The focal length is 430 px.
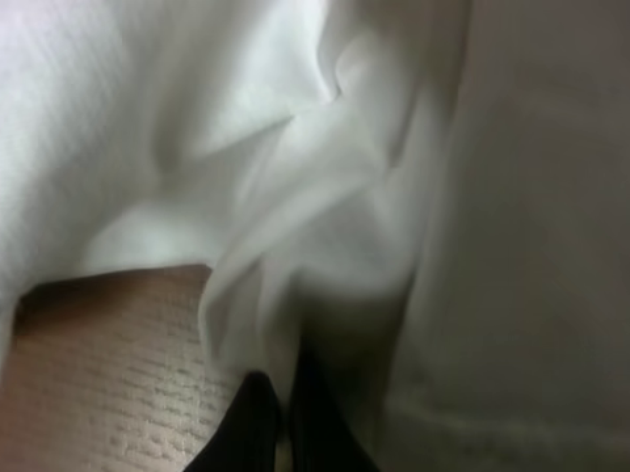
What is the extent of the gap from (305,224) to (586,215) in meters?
0.062

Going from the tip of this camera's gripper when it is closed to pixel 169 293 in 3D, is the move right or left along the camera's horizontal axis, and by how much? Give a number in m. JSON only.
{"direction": "left", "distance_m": 0.029}

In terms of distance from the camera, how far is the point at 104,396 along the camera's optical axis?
103mm

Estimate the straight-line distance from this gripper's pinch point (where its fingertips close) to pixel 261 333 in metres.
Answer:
0.014

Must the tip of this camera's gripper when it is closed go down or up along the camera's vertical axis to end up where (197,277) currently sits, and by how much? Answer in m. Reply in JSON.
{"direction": "up", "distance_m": 0.024}

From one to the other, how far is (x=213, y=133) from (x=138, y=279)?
41mm

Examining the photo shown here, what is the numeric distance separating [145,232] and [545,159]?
9.5 cm

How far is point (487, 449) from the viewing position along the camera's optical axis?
0.317ft

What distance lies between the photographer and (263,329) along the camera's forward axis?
9.9cm

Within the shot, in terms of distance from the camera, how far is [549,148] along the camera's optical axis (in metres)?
0.098

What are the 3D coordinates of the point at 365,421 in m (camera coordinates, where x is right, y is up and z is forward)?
(0.011, -0.043, 0.099)

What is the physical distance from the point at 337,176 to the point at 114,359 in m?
0.071

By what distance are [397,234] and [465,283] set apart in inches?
0.74

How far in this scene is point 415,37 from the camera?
0.323ft

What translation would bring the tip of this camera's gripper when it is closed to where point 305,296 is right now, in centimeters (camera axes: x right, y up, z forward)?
(0.4, 2.0, 0.4)

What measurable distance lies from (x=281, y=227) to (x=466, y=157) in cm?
4.5

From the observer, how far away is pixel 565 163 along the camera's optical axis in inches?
3.85

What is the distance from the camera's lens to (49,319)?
0.344ft

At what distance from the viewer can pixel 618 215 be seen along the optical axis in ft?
0.317

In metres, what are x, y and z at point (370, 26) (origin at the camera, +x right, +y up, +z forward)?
(0.013, 0.049, 0.099)

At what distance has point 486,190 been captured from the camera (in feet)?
0.323

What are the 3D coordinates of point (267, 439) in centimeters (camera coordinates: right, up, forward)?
(-0.7, -3.0, 6.2)
